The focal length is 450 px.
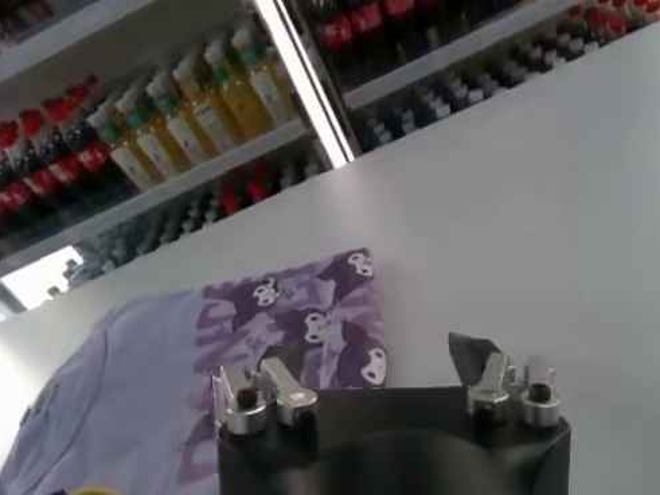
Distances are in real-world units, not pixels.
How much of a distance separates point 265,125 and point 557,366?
3.036 feet

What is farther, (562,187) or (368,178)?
(368,178)

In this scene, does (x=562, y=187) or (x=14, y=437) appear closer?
(x=562, y=187)

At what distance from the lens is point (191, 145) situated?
104.9 centimetres

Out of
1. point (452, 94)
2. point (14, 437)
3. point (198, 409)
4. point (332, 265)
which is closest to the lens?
point (198, 409)

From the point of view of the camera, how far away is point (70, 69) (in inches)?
50.38

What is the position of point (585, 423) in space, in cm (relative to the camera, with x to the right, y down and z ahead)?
(11.4, 7.8, 18.8)

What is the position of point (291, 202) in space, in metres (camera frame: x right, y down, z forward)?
(-0.042, -0.050, 0.502)

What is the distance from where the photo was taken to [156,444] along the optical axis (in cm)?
29.5

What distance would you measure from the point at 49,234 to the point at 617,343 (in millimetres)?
1249

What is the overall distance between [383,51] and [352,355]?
2.816 feet

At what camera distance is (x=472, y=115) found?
1.544ft

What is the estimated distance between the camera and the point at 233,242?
48.8cm

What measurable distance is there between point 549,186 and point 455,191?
7.8 centimetres

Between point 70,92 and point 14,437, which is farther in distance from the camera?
point 70,92

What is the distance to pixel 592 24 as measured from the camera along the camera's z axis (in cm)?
100.5

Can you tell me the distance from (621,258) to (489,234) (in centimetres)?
8.8

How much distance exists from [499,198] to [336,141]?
2.086 ft

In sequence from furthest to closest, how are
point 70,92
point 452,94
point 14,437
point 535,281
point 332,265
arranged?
point 70,92 > point 452,94 > point 14,437 > point 332,265 > point 535,281

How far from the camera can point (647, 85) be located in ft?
1.204

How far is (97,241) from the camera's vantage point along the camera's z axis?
139.5 cm

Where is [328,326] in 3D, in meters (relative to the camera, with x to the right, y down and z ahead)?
(0.000, 0.052, 0.296)

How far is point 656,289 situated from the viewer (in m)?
0.220
